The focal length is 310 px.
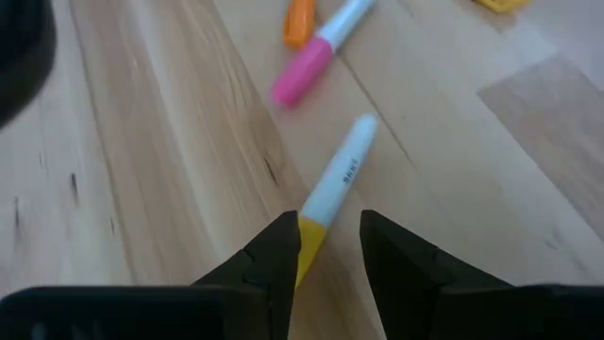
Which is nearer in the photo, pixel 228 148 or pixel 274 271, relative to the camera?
pixel 274 271

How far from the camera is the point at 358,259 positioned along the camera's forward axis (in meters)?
0.113

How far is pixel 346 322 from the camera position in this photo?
0.106 metres

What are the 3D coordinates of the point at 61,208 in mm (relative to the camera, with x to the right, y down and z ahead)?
(-104, 15, 130)

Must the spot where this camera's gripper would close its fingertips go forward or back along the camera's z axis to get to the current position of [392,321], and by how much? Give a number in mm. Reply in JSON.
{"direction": "back", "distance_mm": 29}

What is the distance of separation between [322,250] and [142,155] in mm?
90

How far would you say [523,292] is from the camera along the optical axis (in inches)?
1.52

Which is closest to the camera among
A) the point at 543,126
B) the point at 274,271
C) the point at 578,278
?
the point at 274,271

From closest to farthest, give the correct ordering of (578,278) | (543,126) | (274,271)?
(274,271), (578,278), (543,126)

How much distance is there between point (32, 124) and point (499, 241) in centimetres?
21.2

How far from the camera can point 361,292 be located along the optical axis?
10.9 centimetres

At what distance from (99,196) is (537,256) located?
0.570 ft

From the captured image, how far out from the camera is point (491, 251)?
0.110 m

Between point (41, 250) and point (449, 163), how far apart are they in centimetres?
17.0

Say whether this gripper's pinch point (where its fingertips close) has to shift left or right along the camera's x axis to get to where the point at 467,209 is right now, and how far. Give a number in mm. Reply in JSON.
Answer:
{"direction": "right", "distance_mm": 52}

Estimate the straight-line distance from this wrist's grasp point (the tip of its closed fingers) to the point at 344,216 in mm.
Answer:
11

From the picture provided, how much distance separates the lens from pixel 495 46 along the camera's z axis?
0.463 feet

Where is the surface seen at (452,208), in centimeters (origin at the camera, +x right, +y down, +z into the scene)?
(5.7, 1.4, 11.7)

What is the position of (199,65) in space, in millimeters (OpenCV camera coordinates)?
(-52, -53, 151)

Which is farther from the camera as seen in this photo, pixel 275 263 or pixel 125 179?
pixel 125 179

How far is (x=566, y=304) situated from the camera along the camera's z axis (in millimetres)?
36

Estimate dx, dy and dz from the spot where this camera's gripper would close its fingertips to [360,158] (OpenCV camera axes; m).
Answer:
(0.013, -0.025, 0.015)

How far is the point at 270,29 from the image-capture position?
0.156 metres

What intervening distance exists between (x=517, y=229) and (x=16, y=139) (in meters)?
0.222

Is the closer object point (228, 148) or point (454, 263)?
point (454, 263)

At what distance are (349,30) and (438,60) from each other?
0.044m

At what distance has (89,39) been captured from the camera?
0.539ft
